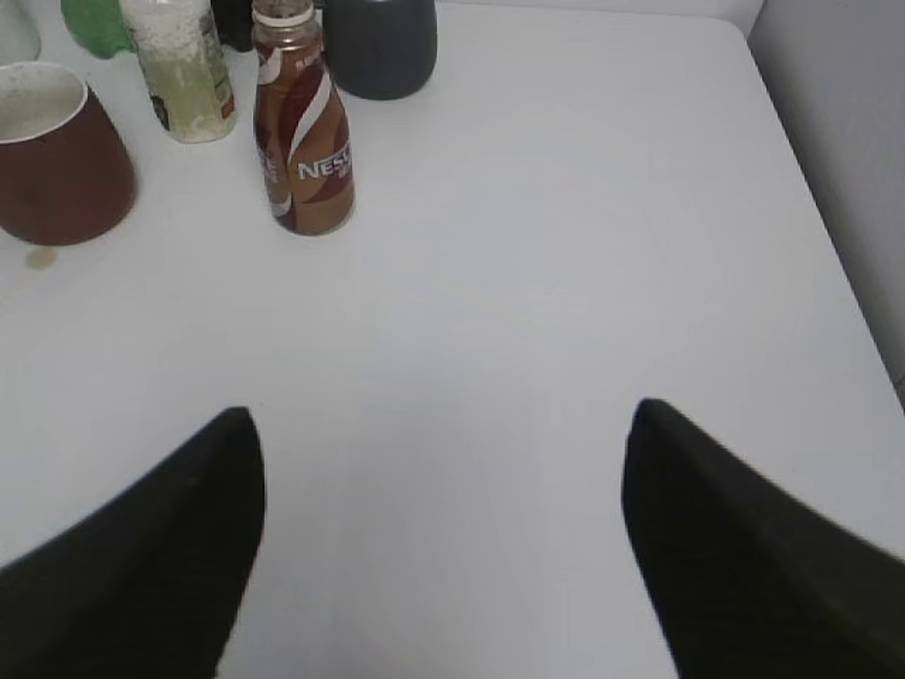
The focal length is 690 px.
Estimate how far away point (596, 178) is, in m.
0.503
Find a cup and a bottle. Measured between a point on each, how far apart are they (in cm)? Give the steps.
Cup: at (67, 176), depth ≈ 40.4 cm
Bottle: at (300, 113), depth ≈ 38.7 cm
Difference in the image plane ≈ 14.1 cm
Depth difference = 40.4 - 38.7 = 1.7 cm
Total distance = sqrt(difference in the image plane^2 + depth difference^2) = sqrt(14.1^2 + 1.7^2) = 14.2 cm
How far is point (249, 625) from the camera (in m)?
0.319
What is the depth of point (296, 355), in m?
0.403
